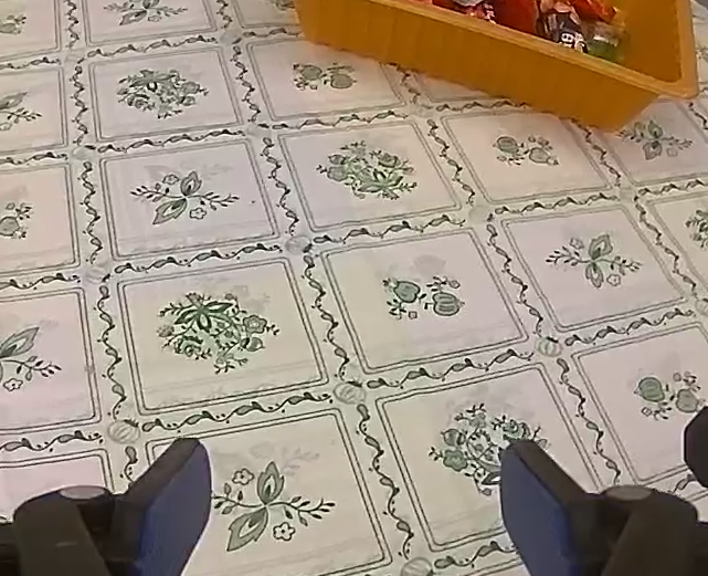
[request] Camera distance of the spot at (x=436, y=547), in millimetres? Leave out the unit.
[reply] 320
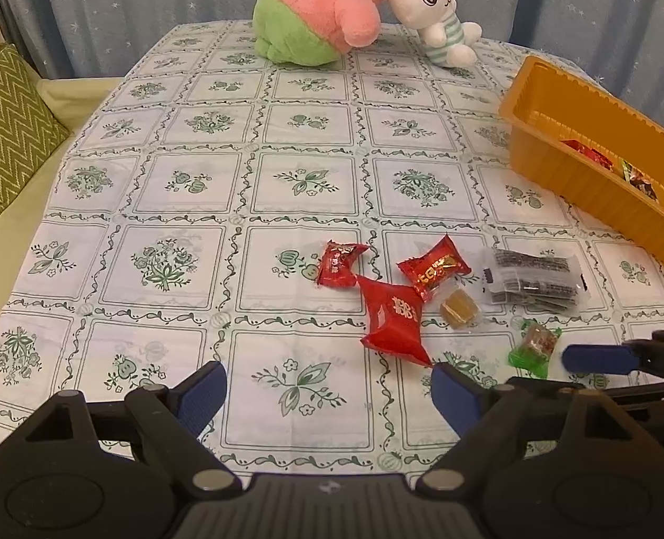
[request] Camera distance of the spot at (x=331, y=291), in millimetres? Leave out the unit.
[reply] 259
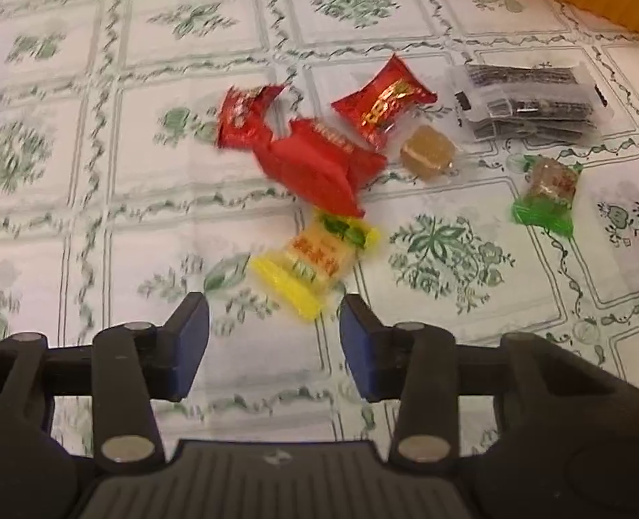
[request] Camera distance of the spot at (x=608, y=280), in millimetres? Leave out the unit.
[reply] 201
